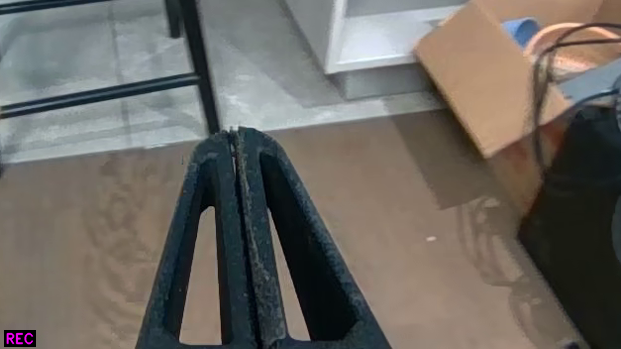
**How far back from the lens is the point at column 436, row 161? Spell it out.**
One hundred fifteen centimetres

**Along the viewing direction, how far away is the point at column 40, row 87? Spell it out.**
One hundred twenty-one centimetres

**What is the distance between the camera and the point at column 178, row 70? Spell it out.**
One hundred twenty-nine centimetres

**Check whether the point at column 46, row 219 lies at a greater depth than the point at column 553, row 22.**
No

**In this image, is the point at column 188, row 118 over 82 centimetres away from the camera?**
Yes

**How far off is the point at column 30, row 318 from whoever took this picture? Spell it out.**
Eighty-three centimetres

